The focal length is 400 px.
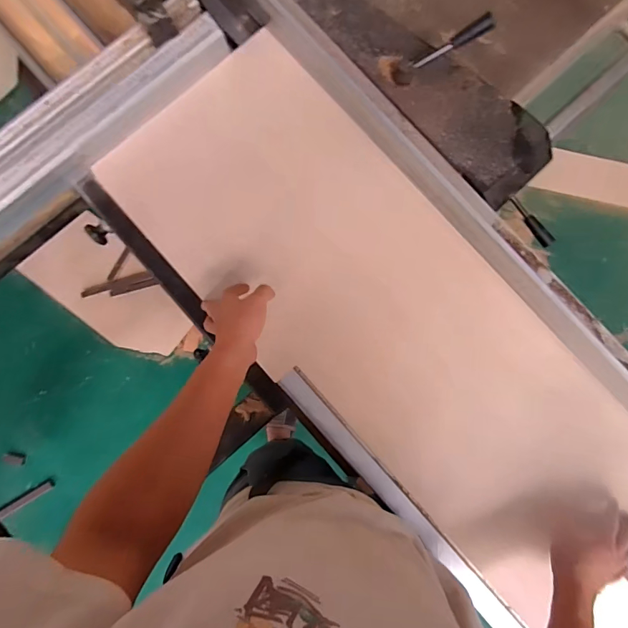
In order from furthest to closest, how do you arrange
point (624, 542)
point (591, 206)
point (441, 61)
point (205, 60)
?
point (591, 206) > point (205, 60) > point (441, 61) > point (624, 542)

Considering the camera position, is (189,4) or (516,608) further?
(189,4)

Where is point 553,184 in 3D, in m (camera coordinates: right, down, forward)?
(0.880, -0.467, 1.402)

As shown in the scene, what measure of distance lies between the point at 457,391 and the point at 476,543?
250 millimetres

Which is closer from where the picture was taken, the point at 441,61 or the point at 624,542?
the point at 624,542

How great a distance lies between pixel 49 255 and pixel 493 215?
1.44 metres

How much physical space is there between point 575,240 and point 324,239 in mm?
1208

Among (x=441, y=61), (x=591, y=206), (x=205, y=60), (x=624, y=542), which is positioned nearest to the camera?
(x=624, y=542)

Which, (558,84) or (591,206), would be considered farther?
(591,206)

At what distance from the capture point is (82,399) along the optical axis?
145.8 cm

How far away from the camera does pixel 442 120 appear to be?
2.106ft

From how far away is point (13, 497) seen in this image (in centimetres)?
135.2

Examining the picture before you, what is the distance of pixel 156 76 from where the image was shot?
0.69m

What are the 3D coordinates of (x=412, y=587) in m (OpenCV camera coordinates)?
(0.096, 0.265, 0.363)

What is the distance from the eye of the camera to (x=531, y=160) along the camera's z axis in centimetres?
63.6

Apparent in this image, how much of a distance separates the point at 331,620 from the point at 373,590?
76 mm

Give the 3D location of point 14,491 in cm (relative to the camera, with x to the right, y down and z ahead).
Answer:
(-97.5, 59.2, 136.9)

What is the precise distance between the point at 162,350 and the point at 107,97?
95.3 cm

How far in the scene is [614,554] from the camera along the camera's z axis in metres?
0.50

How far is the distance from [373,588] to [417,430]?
0.35m

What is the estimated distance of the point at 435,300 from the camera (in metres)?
0.65

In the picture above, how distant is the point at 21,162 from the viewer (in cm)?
66.5

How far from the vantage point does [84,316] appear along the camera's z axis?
1487 millimetres
